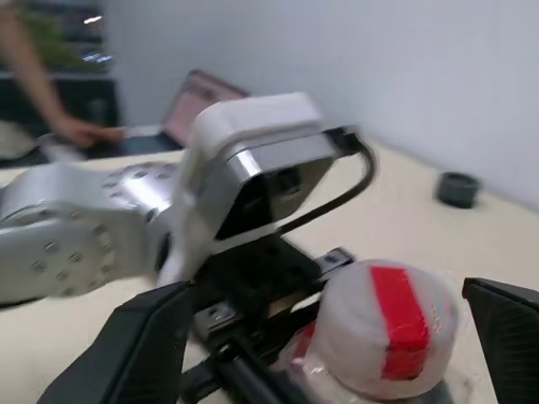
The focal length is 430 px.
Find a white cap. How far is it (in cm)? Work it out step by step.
Position in the image: (388, 317)
Edges: (320, 311), (451, 349)
Span in pixels = √((451 − 320)² + (349 − 311)²) = 136 px
True span ≈ 3.8 cm
Depth = focal length × true span / span in pixels = 430 × 3.8 / 136 = 12.0 cm
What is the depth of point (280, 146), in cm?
13.8
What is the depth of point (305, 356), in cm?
14.0
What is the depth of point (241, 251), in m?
0.183
